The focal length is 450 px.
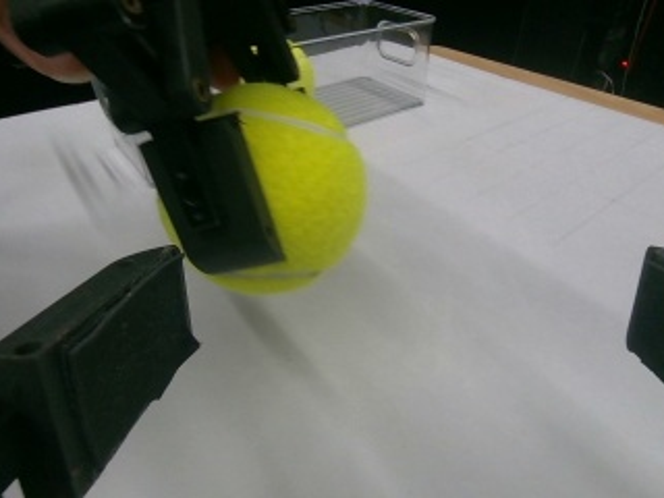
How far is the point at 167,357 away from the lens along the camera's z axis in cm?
8.4

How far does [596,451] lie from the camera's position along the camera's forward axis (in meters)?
0.148

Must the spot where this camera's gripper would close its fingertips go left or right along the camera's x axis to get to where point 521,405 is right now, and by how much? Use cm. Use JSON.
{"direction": "right", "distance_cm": 5.3}

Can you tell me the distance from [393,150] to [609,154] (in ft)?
0.535

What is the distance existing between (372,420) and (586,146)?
0.287 meters

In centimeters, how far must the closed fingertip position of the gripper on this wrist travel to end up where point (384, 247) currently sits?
13.3

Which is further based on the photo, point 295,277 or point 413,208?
point 413,208

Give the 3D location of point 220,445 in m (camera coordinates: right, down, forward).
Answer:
(-0.038, 0.068, 0.160)

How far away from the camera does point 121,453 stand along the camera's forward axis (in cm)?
16.0

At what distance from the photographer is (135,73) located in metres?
0.093

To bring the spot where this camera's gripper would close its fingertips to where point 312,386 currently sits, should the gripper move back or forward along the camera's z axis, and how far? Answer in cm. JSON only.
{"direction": "forward", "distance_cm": 6.5}

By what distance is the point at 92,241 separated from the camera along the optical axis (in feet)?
0.844

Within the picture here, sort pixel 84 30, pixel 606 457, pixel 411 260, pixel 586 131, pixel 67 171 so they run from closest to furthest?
pixel 84 30 → pixel 606 457 → pixel 411 260 → pixel 67 171 → pixel 586 131

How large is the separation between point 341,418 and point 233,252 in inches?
3.30

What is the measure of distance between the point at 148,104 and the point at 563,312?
0.186 metres

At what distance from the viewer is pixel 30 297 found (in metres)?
0.223

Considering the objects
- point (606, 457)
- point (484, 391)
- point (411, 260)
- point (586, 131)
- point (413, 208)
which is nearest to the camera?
point (606, 457)

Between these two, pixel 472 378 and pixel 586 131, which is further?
pixel 586 131

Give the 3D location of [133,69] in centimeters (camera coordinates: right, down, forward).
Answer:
(-3.9, -3.5, 9.2)

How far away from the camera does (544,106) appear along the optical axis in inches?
15.70

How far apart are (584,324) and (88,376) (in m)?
0.195

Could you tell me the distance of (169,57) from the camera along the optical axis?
0.096 metres

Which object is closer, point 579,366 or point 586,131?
point 579,366

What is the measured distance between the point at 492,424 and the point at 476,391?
0.047 feet

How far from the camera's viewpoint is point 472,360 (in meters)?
0.181

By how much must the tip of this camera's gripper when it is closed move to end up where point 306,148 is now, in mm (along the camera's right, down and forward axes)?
(-25, -34, 15)

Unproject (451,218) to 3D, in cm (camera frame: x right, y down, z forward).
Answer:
(7.1, -1.8, 26.2)
